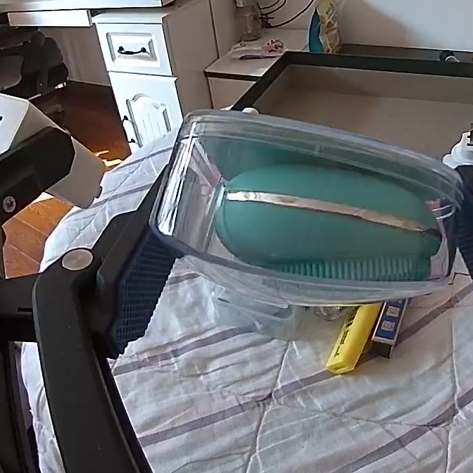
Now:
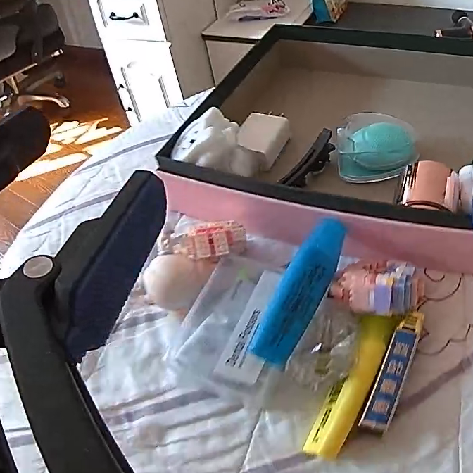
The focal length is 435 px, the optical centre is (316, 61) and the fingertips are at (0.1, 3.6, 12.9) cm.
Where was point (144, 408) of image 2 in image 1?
[188, 344]
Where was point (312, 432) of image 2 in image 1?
[333, 350]
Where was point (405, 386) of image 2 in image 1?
[405, 319]
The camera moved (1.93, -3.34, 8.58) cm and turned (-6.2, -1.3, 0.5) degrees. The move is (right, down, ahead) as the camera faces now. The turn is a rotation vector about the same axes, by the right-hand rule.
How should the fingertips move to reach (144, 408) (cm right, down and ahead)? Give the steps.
Match in image 1: (188, 344)
Lens distortion: too large to triangulate
Depth ≈ 17.5 cm
Right of the camera ≈ -9.9 cm
Down from the camera ≈ 19.9 cm
Offset = (right, down, depth) - fingertips = (-9.9, 19.9, 17.5) - (0.1, 3.6, 12.9) = (-10.0, 16.3, 4.6) cm
Between the fingers? no
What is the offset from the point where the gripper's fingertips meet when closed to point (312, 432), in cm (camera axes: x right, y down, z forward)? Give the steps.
Match in image 1: (333, 350)
Lens distortion: too large to triangulate
Depth ≈ 16.2 cm
Right of the camera ≈ -0.2 cm
Down from the camera ≈ 19.0 cm
Offset = (right, down, depth) - fingertips = (-0.2, 19.0, 16.2) - (0.1, 3.6, 12.9) = (-0.3, 15.4, 3.3) cm
Between the fingers? no
